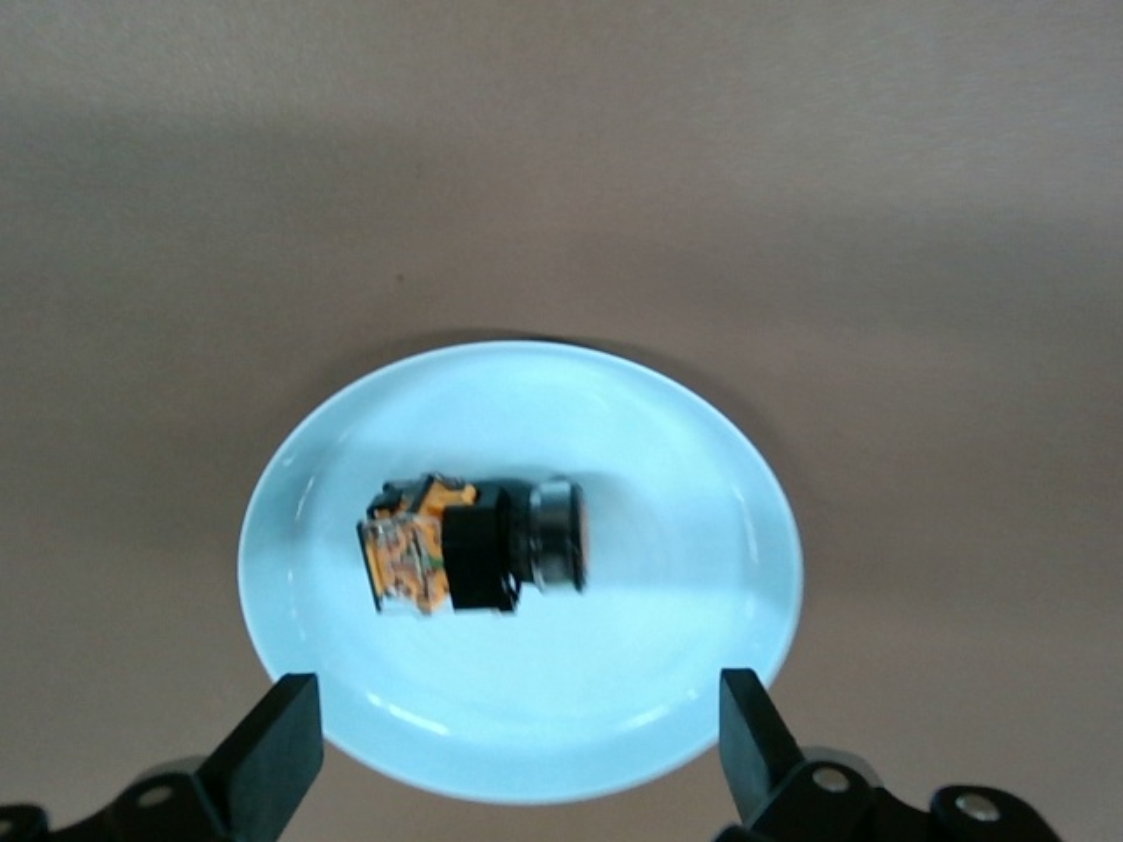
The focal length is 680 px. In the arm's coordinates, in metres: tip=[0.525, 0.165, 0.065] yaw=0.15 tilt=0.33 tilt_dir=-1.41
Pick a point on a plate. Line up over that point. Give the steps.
Plate: at (702, 527)
Where the gripper would land: (531, 571)
Gap right in the picture ≈ 0.058 m
Gap up in the picture ≈ -0.004 m
Picture right, in the arm's axes = (cos(yaw), sin(yaw)) = (cos(0.15), sin(0.15)) = (0.989, 0.149)
Picture up, in the arm's axes = (-sin(yaw), cos(yaw)) = (-0.149, 0.989)
Move = gap right × picture right + gap up × picture up = 0.058 × (0.989, 0.149) + (-0.004) × (-0.149, 0.989) = (0.058, 0.005) m
Target = tip + move = (0.525, 0.165) + (0.058, 0.005) = (0.583, 0.170) m
Distance to move = √(0.058² + 0.005²) = 0.058 m
Lined up before moving (within 0.02 m)? 0.058 ≥ 0.02, so no
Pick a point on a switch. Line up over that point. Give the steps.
Switch: at (471, 544)
Where the gripper would land: (531, 571)
Gap right in the picture ≈ -0.017 m
Gap up in the picture ≈ 0.010 m
Picture right, in the arm's axes = (cos(yaw), sin(yaw)) = (cos(0.15), sin(0.15)) = (0.989, 0.149)
Picture up, in the arm's axes = (-sin(yaw), cos(yaw)) = (-0.149, 0.989)
Move = gap right × picture right + gap up × picture up = -0.017 × (0.989, 0.149) + 0.010 × (-0.149, 0.989) = (-0.018, 0.007) m
Target = tip + move = (0.525, 0.165) + (-0.018, 0.007) = (0.507, 0.172) m
Distance to move = √((-0.018)² + 0.007²) = 0.019 m
Lined up before moving (within 0.02 m)? 0.019 < 0.02, so yes
